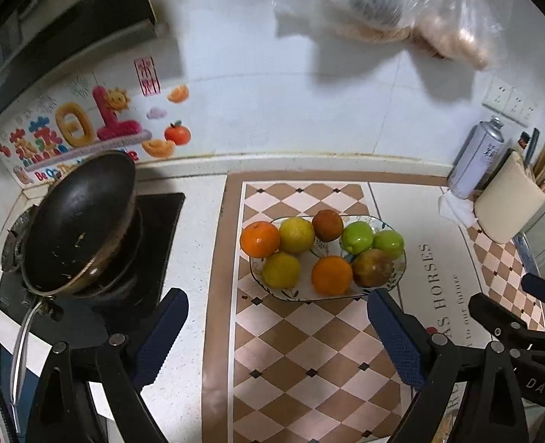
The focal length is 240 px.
Question: Quick one: depth of the point at <162, 311>? [centimetres]
Answer: 8.6

Question: How far off is the point at <117, 64> from the point at <303, 376>? [centimetres]
Answer: 61.8

Question: Between the point at <219, 235> and the point at <322, 186>, how far is it? [centimetres]
Answer: 24.1

Question: Tell me the distance from the viewpoint to the point at <436, 162>. [centimetres]
Answer: 49.8

Question: Estimate the true distance between the point at <162, 311> and the point at <307, 104>. [centimetres]
Answer: 42.5

Question: Is it more than 30 cm from the camera to the point at <219, 235>? (yes/no)
Answer: Yes.

Question: Looking at this photo, is the point at <303, 376> or the point at <322, 186> farther from where the picture was taken?
Answer: point at <322, 186>

Question: what is distance of the point at <307, 104> to the camera
[centimetres]
Answer: 40.4

